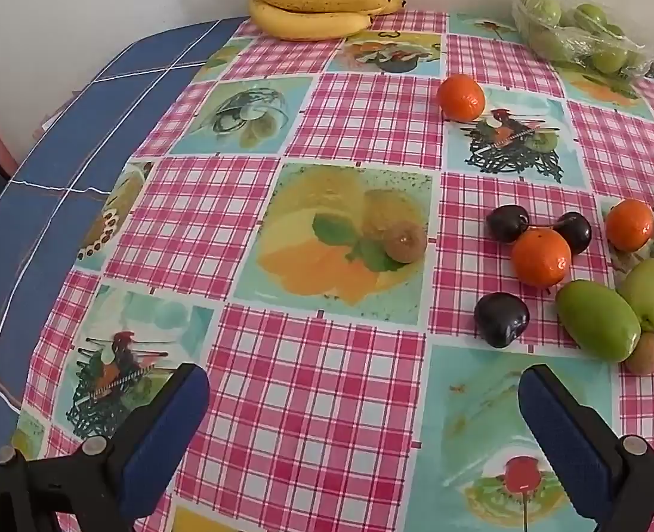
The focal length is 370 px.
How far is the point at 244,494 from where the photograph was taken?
0.16 metres

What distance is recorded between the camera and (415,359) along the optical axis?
0.19 metres

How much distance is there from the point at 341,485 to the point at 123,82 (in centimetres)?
56.5

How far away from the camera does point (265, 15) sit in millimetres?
379

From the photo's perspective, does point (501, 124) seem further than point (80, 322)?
Yes

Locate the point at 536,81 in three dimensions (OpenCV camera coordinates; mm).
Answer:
(208, -188, 292)

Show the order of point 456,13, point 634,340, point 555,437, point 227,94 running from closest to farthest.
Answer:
point 555,437 → point 634,340 → point 227,94 → point 456,13

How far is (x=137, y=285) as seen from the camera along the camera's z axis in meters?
0.24

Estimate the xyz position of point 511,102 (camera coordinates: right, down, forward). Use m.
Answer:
(0.166, -0.151, 0.281)

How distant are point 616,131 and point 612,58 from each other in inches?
4.82

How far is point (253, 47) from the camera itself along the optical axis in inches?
15.97

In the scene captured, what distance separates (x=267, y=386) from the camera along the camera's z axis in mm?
194

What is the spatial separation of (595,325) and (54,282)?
402 millimetres

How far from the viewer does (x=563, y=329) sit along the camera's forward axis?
0.18 metres

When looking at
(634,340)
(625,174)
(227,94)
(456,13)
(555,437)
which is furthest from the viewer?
(456,13)

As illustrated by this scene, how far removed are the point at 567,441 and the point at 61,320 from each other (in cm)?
32.6

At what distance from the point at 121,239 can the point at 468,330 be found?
268 mm

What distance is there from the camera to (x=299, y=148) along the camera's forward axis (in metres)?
0.28

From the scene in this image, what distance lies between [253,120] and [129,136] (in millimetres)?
156

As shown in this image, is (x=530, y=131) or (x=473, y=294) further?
(x=530, y=131)

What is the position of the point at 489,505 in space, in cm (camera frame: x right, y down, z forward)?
(7.8, 12.1, 14.1)

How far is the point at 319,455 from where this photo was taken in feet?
0.56

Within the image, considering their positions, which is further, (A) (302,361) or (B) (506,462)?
(A) (302,361)
